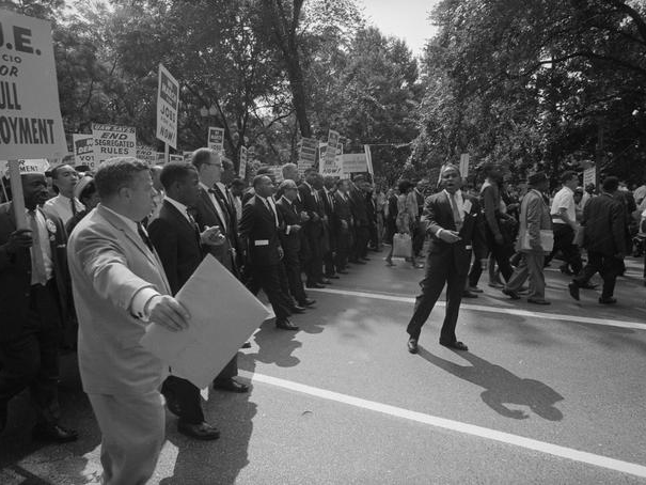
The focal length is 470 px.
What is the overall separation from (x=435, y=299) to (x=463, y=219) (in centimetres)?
99

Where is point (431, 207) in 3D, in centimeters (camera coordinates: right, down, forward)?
(124, -40, 531)

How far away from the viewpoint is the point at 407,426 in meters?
3.53

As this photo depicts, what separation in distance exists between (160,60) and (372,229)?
1303 centimetres

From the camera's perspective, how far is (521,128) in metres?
17.2

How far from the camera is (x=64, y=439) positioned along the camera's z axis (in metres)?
3.39

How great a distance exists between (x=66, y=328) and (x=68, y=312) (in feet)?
0.49

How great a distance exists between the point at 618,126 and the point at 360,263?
12380 mm

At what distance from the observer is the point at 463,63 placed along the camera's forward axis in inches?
569

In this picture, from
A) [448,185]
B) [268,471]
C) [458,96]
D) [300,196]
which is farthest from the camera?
[458,96]

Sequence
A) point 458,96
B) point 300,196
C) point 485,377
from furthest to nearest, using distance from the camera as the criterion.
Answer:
point 458,96 → point 300,196 → point 485,377

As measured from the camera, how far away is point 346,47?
850 inches

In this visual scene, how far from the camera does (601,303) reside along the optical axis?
7.11 metres

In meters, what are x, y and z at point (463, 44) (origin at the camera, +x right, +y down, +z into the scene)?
(4.33, -6.08, 14.26)

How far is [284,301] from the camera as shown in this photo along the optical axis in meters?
6.14

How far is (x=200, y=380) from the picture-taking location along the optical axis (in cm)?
204

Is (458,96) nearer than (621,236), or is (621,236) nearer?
(621,236)

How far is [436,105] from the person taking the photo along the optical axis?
16437 mm

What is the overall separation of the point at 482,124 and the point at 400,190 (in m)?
6.13

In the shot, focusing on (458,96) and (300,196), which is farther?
(458,96)

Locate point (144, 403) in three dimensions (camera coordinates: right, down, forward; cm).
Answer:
(-84, 76, 220)

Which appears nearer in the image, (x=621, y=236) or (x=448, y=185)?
(x=448, y=185)

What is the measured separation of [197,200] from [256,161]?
109ft
